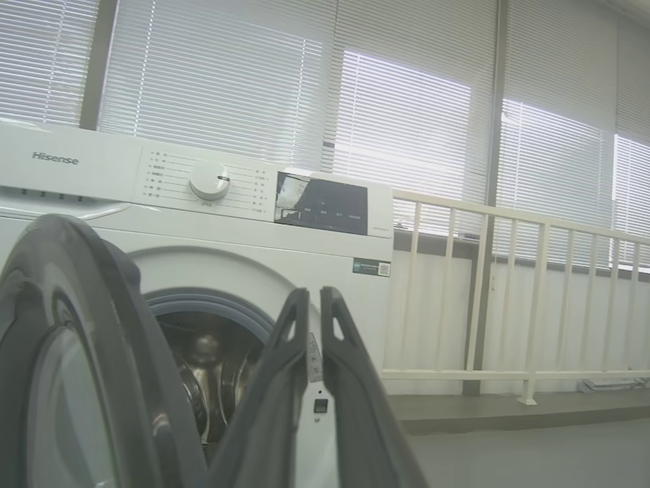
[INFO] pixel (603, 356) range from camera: 174 cm
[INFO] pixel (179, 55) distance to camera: 144 cm
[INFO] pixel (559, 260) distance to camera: 171 cm
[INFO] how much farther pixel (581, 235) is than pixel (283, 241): 124 cm
